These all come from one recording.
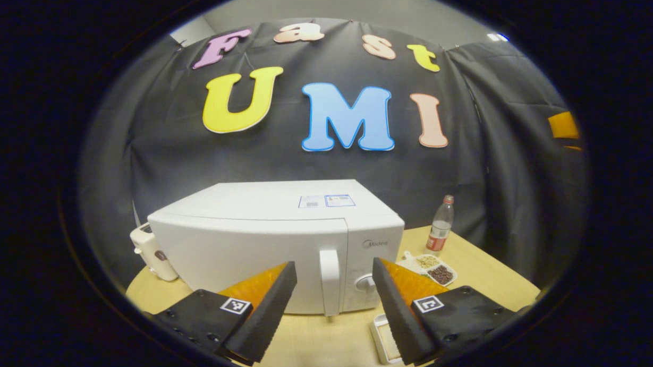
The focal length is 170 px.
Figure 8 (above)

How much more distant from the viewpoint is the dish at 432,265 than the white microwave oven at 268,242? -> 176 millimeters
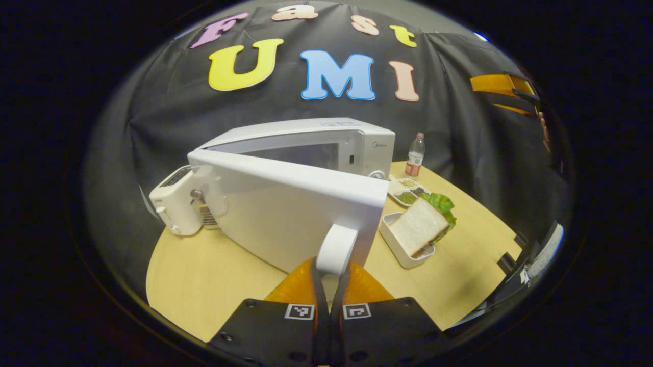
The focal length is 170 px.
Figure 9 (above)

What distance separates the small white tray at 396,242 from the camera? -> 324 millimeters
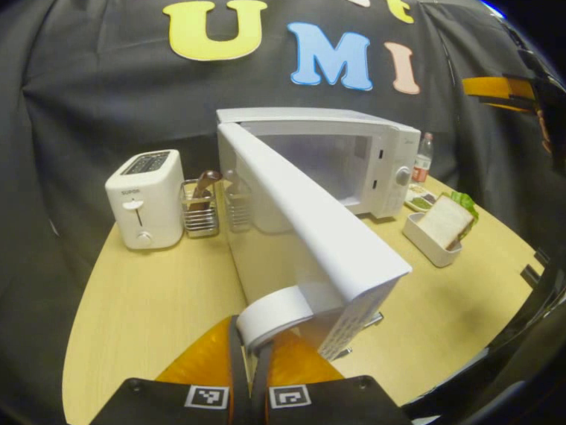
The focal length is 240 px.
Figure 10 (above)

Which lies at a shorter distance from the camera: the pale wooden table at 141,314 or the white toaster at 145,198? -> the pale wooden table
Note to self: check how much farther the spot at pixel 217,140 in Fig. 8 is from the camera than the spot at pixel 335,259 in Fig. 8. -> 336 millimeters
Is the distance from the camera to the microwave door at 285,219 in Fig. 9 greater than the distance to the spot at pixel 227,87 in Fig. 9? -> nope
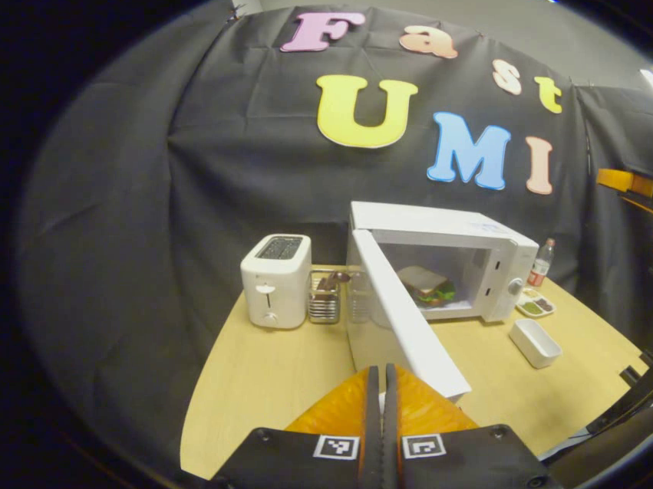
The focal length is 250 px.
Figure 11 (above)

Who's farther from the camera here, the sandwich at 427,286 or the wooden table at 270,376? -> the sandwich
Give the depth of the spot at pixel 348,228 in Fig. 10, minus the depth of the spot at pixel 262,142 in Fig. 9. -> -165 millimeters
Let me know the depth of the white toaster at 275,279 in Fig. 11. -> 481 millimeters
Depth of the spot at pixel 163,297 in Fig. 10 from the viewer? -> 329 millimeters
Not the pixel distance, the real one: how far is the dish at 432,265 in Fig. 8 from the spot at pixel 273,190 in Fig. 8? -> 487 millimeters
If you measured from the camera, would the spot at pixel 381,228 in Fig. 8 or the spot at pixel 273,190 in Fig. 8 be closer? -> the spot at pixel 381,228 in Fig. 8
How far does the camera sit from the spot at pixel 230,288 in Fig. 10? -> 372 millimeters
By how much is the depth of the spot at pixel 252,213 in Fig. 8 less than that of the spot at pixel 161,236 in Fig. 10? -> 203 millimeters
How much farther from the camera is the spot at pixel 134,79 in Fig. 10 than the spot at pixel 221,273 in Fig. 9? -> 227 millimeters
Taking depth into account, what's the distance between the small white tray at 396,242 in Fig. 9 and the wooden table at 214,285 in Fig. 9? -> 428 millimeters
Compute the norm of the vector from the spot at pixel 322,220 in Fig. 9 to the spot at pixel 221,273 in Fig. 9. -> 334 millimeters
